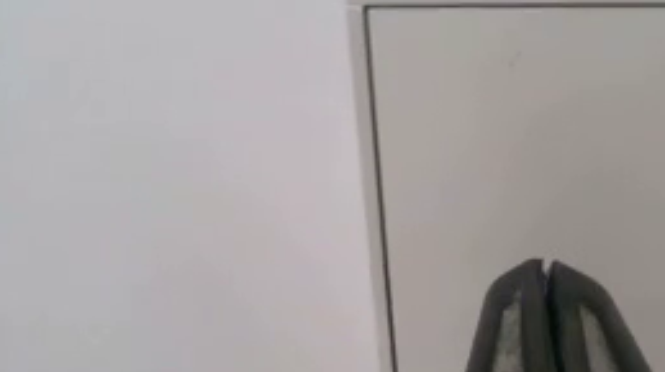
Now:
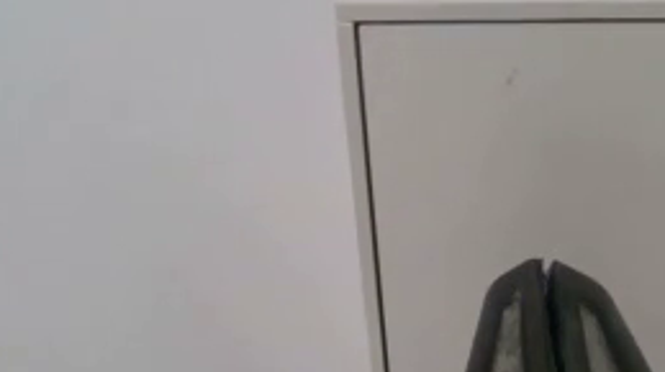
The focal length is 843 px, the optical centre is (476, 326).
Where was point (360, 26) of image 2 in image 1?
[369, 10]
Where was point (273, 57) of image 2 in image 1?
[283, 47]
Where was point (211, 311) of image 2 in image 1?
[221, 298]
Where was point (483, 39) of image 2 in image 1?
[487, 24]
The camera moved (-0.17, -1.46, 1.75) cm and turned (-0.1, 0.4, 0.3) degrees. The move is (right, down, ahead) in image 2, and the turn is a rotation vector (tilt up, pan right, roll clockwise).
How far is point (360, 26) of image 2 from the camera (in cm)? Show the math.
Same point in image 1: (369, 10)
Lens distortion: small
Without the rotation = (369, 10) rotated by (0.1, -0.4, -0.3) degrees = (361, 9)
Shift in y = 9 - 26 = -17 px
Pixels from centre = 9 - 326 = -317 px
Depth = (focal length * move down - pixels from centre * move ahead) / shift = (843 * (-1.46) - (-317) * 1.75) / (-17) = (-1230.78 - (-554.75)) / (-17) = -676.03 / (-17) = 39.8 cm
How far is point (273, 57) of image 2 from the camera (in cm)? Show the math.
Same point in image 1: (283, 47)
Lens distortion: small
Without the rotation = (283, 47) rotated by (0.1, -0.4, -0.3) degrees = (275, 46)
Shift in y = 46 - 57 = -11 px
Pixels from centre = 46 - 326 = -280 px
Depth = (focal length * move down - pixels from centre * move ahead) / shift = (843 * (-1.46) - (-280) * 1.75) / (-11) = (-1230.78 - (-490)) / (-11) = -740.78 / (-11) = 67.3 cm
